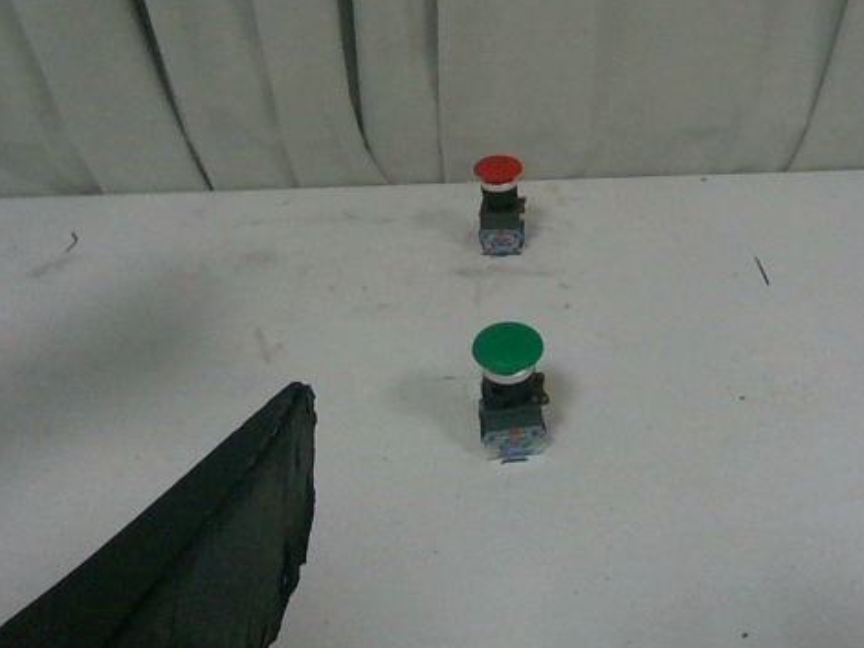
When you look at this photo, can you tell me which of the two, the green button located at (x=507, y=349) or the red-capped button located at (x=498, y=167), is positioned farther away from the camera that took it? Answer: red-capped button
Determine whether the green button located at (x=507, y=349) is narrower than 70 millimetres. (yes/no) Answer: Yes
